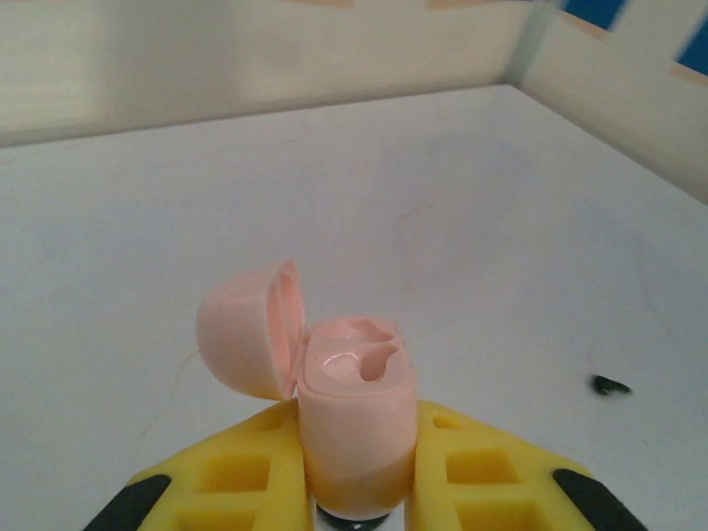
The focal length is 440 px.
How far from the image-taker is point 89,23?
1.331 ft

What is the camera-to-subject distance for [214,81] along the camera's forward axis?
51.2 centimetres

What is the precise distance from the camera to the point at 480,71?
2.570 feet

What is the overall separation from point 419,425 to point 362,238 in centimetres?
34.3

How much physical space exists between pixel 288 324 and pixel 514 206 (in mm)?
473

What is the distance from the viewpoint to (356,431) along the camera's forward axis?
0.213ft

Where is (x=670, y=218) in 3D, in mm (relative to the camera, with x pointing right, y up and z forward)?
(413, 61, 562)

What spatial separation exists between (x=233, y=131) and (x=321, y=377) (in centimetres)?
48.4

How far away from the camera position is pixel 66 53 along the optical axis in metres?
0.41

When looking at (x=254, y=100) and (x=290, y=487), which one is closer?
(x=290, y=487)

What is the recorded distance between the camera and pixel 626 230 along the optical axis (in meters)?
0.52

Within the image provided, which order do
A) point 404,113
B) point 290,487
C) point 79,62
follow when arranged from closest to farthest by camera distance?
point 290,487 → point 79,62 → point 404,113

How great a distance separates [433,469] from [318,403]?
19 millimetres

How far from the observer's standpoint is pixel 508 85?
0.79 meters

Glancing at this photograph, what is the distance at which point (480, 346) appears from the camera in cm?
34.9

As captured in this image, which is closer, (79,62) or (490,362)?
(490,362)

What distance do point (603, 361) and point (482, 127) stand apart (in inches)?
15.64

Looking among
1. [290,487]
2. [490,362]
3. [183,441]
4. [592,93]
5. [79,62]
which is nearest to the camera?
[290,487]

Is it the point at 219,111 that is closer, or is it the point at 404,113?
the point at 219,111

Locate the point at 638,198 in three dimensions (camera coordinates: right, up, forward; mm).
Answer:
(385, 90, 584)

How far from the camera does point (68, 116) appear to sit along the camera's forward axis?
1.460ft

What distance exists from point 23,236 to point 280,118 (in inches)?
12.16

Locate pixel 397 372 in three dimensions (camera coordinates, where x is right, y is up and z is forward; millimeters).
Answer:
(7, -17, 71)
